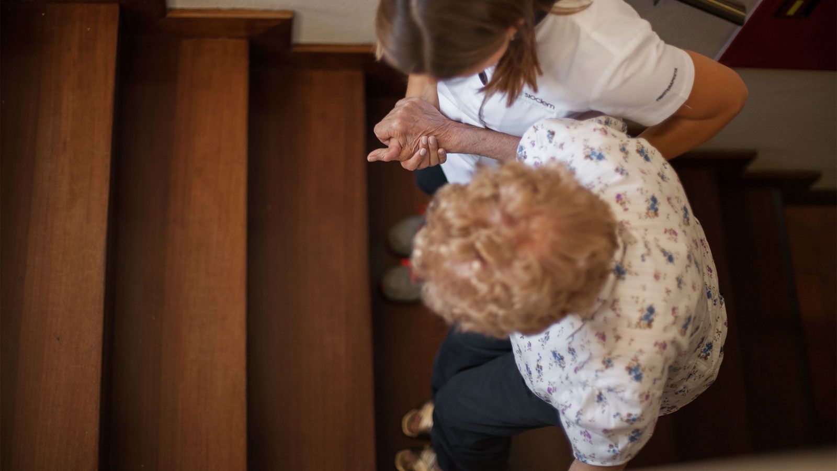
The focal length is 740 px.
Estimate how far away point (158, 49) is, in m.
1.702
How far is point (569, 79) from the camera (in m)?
1.130
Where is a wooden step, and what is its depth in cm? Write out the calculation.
Location: (308, 272)
Opposite edges: (305, 71), (312, 467)
Size in pixels = sqrt((312 - 305)**2 + (467 - 71)**2) = 396 px
True size ~ 94.2 cm
Depth = focal length * true size / size in pixels = 740 * 94.2 / 396 = 176.0 cm
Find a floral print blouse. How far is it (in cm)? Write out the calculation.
Location: (634, 300)
Opposite edges: (619, 122), (630, 458)
Size in pixels = sqrt((630 - 619)**2 + (458 - 122)**2) = 336 px
True size ~ 47.4 cm
Depth = focal length * true size / size in pixels = 740 * 47.4 / 336 = 104.4 cm
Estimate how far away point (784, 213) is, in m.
2.241
